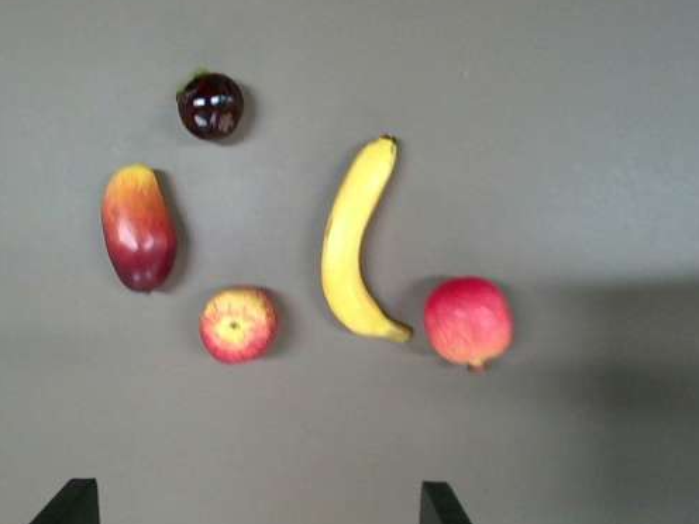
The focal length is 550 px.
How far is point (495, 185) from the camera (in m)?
0.51
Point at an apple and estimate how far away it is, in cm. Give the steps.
Location: (237, 326)
Opposite edges: (200, 324), (276, 324)
Size in pixels = 276 - 200 = 76 px
True size ≈ 6.9 cm
Depth = focal length × true size / size in pixels = 550 × 6.9 / 76 = 49.9 cm
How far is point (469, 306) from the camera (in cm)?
46.2
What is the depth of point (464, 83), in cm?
50.2
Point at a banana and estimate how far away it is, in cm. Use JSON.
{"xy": [347, 293], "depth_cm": 50.1}
